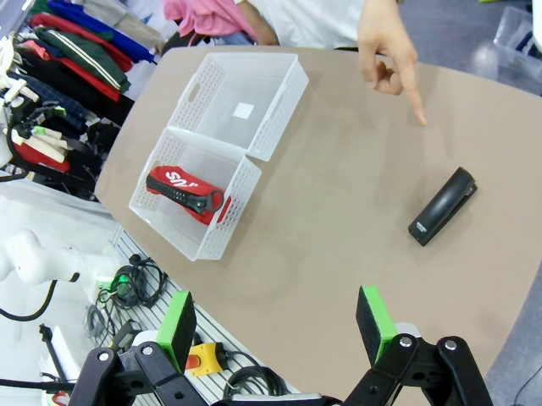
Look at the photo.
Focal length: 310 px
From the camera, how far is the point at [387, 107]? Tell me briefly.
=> About 48.3cm.
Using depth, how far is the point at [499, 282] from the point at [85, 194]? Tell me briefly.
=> approx 305.1cm
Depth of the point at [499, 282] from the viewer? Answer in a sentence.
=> I'd say 32.7cm.
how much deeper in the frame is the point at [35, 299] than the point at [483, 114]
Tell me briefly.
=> Just about 111.0cm.
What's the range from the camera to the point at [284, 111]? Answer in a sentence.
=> It's roughly 56.4cm from the lens.
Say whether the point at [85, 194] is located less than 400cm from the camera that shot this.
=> Yes.
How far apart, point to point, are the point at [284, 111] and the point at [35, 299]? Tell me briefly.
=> Close to 195.3cm.
